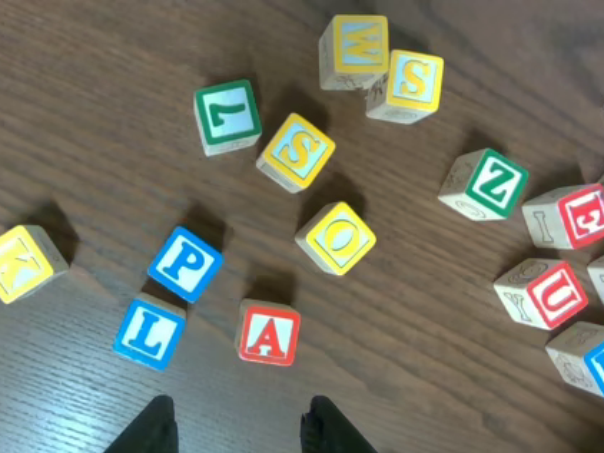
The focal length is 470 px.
Suppose this picture is shown in an ordinary, unmirrored preview. Does the block at 22,263 appear on the right or left side of the yellow-faced cube at 337,238?
Options: right | left
Answer:
left
If you stood facing the lens, would the block at 22,263 be on your right compared to the yellow-faced cube at 337,238?
Options: no | yes
Answer:
yes
